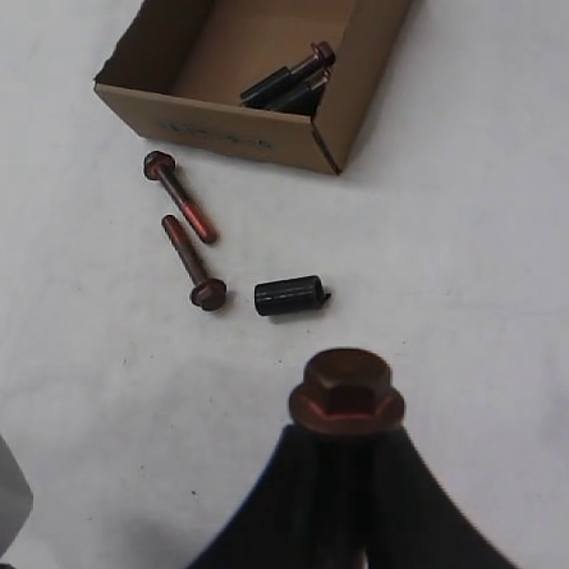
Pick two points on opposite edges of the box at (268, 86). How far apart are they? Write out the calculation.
True size ≈ 16.3 cm
Edge pixels: (95, 86), (375, 86)
Size in pixels = 375 − 95 = 280 px
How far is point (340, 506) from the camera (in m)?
0.100
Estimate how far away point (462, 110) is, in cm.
35.6
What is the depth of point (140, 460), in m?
0.333
